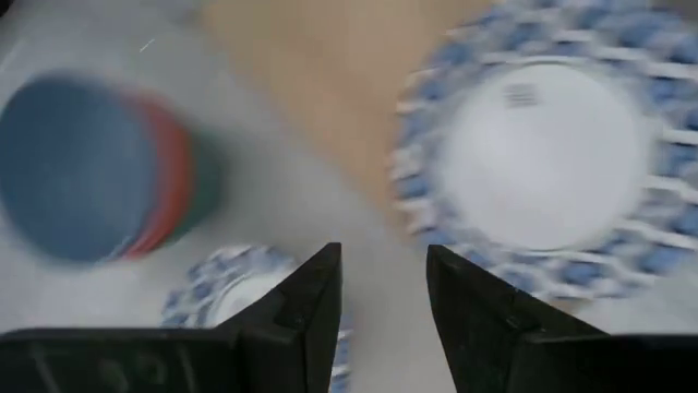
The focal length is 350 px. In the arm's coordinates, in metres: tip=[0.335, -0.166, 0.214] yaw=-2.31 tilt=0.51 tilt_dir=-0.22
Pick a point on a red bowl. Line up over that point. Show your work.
Red bowl: pixel (170, 135)
Where the gripper would land: (425, 237)
Offset right in the image ~ -0.197 m
Offset up in the image ~ 0.083 m
Image right, in the arm's axes = (cos(yaw), sin(yaw)) = (cos(-2.31), sin(-2.31)) = (-0.674, -0.739)
Image up, in the arm's axes = (-sin(yaw), cos(yaw)) = (0.739, -0.674)
Move = offset right * image right + offset up * image up = -0.197 * (-0.674, -0.739) + 0.083 * (0.739, -0.674) = (0.194, 0.090) m
New position = tip + move = (0.335, -0.166) + (0.194, 0.090) = (0.529, -0.076) m
Distance to move = sqrt(0.194**2 + 0.090**2) = 0.214 m
Lined up already (within 0.02 m)? 0.214 >= 0.02, so no
